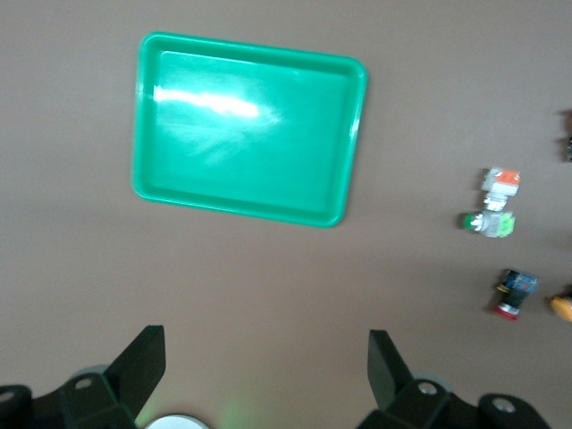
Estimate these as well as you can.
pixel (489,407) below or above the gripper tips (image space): below
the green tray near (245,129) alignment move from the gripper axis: 5.9 centimetres left, 16.8 centimetres up
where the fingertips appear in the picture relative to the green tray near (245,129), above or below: below
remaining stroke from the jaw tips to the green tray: 39.4 centimetres
